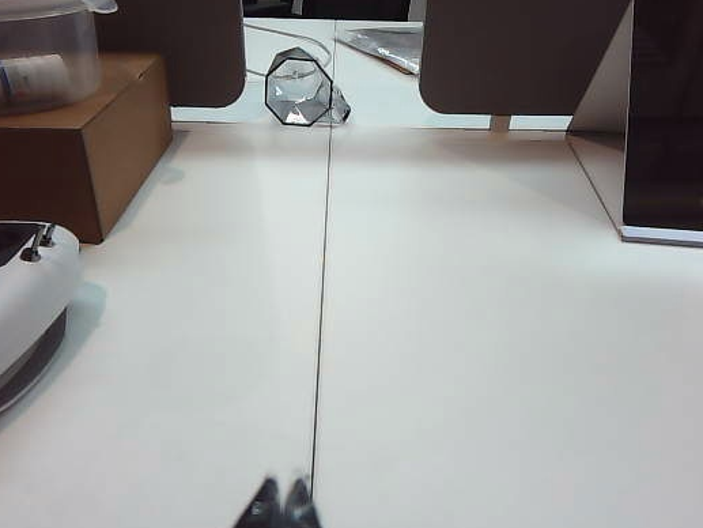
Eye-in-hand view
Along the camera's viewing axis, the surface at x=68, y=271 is 35.3 centimeters out.
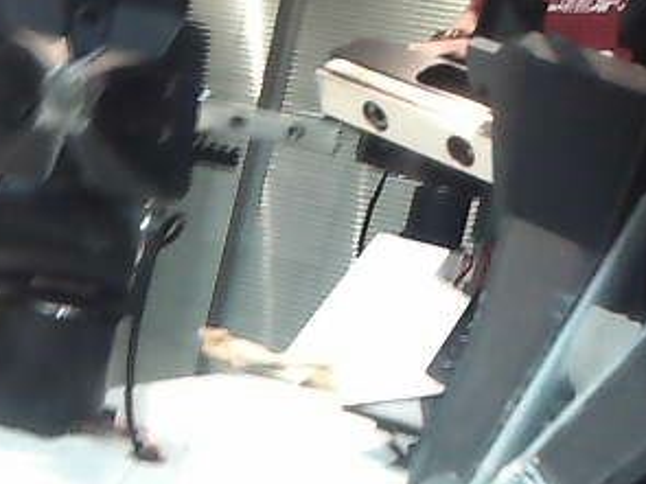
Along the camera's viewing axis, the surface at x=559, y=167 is 14.9 centimeters out.
